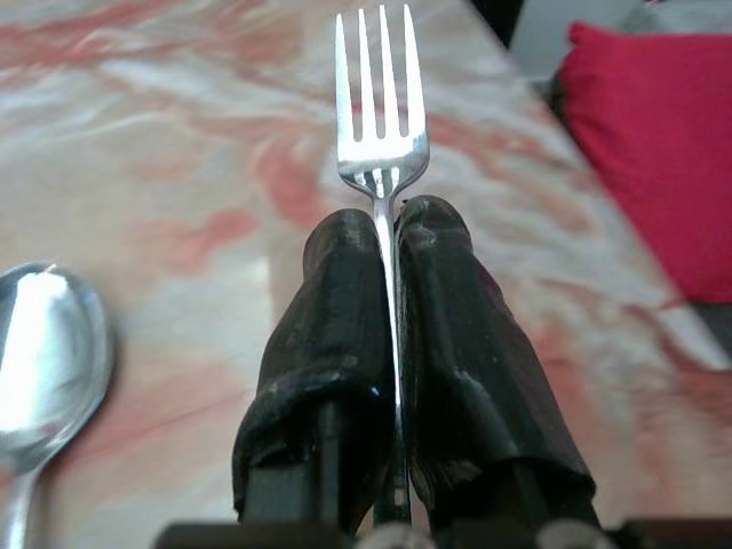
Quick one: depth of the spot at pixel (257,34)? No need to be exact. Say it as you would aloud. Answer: Thirty-one centimetres.
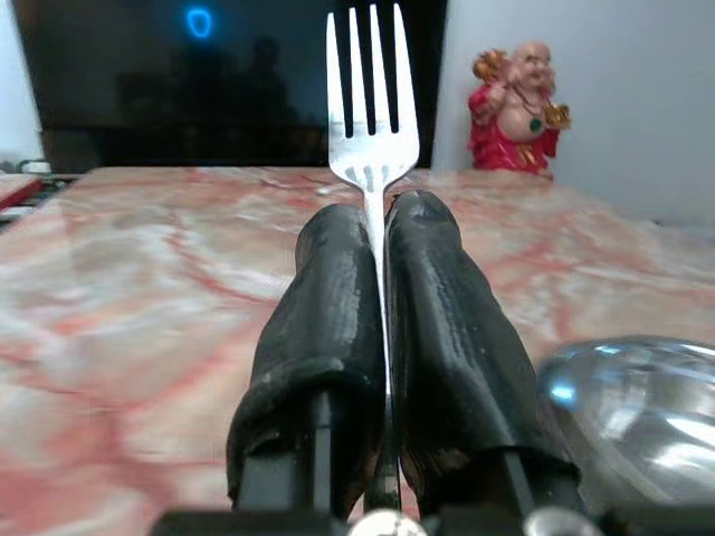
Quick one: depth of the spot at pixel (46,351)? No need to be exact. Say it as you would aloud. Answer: Thirty-two centimetres.
